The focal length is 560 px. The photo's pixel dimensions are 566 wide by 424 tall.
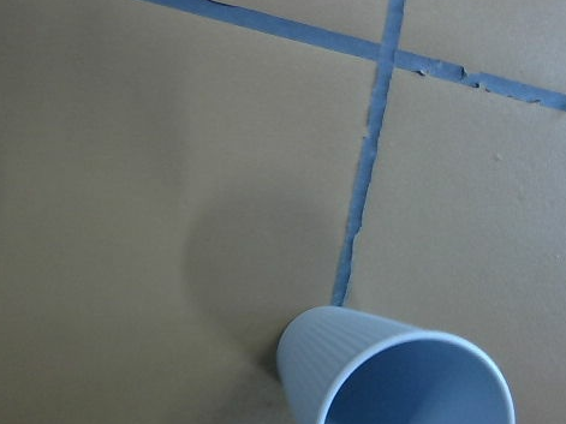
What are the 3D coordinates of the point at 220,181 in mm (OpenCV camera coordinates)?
(-33, -16, 296)

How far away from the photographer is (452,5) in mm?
323

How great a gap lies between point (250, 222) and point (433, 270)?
0.113 meters

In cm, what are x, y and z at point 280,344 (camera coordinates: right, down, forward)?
(-0.1, 7.2, 30.3)

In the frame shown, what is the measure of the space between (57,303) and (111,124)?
9.5 cm

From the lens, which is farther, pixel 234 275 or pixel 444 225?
pixel 444 225

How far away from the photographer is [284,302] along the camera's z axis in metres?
0.309

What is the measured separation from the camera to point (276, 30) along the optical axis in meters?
0.298

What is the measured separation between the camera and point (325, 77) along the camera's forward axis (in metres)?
0.307

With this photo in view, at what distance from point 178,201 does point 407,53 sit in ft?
0.502

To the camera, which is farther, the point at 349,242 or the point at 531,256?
the point at 531,256

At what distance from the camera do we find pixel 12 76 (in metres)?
0.267

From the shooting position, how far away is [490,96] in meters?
0.333

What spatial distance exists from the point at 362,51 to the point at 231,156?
0.309ft

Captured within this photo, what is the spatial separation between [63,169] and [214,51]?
99 mm

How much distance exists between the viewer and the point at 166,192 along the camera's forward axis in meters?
0.289

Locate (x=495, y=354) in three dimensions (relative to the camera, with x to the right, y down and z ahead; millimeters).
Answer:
(129, 87, 345)

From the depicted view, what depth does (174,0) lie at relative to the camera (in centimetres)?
28.4

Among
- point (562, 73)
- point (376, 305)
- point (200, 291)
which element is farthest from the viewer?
point (562, 73)

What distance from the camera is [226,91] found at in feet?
0.964

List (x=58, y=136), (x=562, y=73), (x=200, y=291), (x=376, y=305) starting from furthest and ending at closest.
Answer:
(x=562, y=73) → (x=376, y=305) → (x=200, y=291) → (x=58, y=136)

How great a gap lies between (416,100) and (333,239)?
92 mm

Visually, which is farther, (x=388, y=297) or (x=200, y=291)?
(x=388, y=297)
